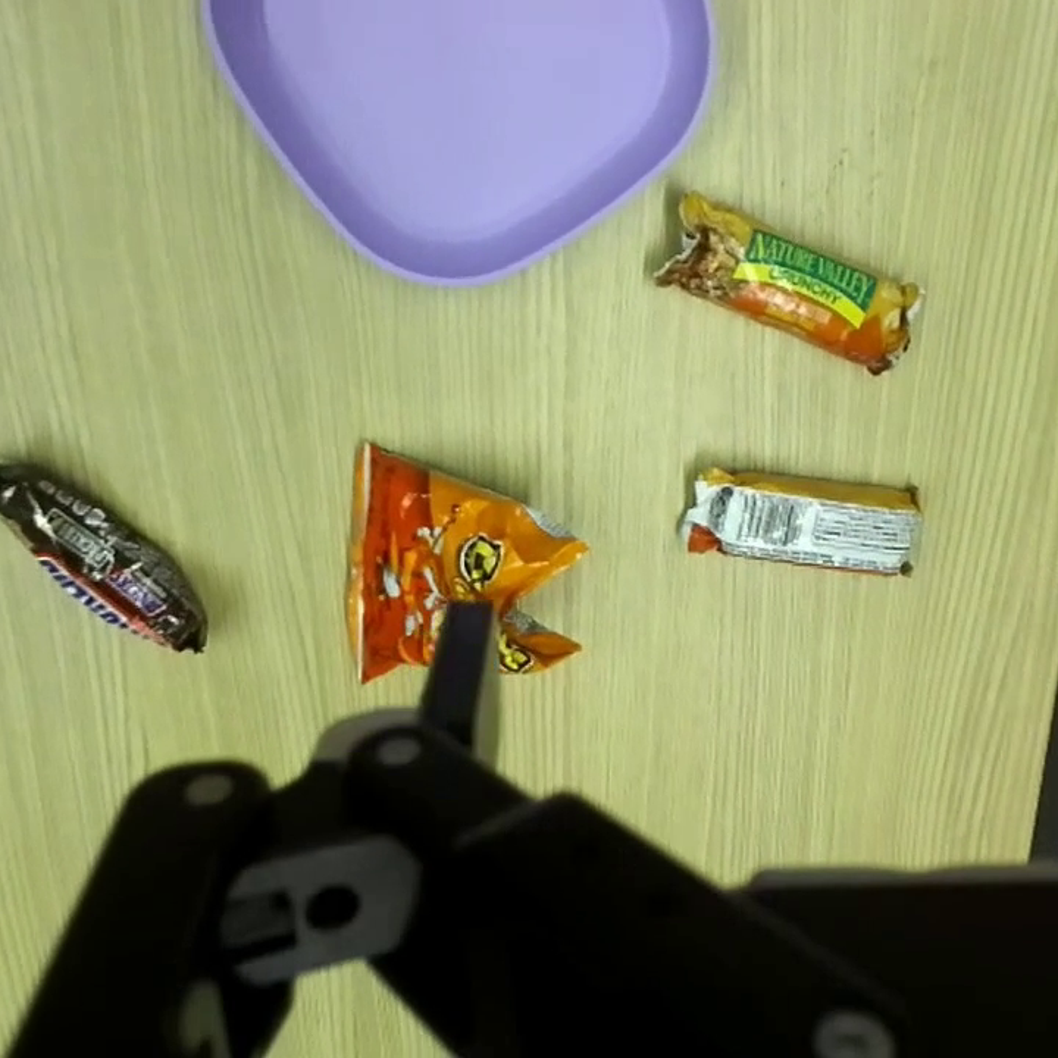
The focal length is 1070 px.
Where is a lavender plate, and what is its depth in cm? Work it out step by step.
Pixel: (468, 119)
Opposite edges: (268, 142), (684, 142)
Size in pixels = 684 - 268 = 416 px
Real size ≈ 17.3 cm
Distance from the camera = focal length * real size / size in pixels = 1070 * 17.3 / 416 = 44.5 cm
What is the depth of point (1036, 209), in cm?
51.4
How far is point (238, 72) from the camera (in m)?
0.429
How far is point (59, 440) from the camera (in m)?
0.498
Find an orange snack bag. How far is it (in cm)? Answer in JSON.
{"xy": [454, 545], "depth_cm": 48.6}
